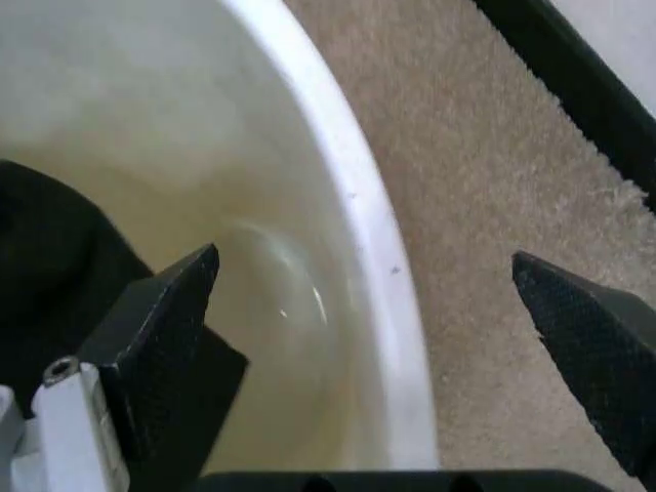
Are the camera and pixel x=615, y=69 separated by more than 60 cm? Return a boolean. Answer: false
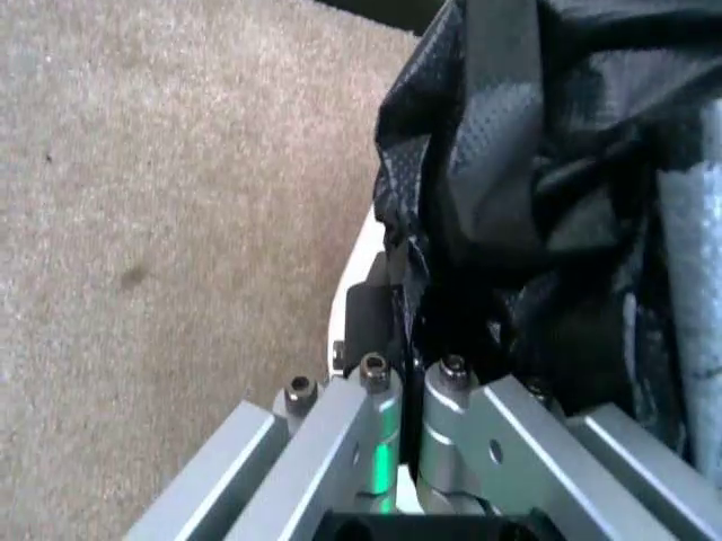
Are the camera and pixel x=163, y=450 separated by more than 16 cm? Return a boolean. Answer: true
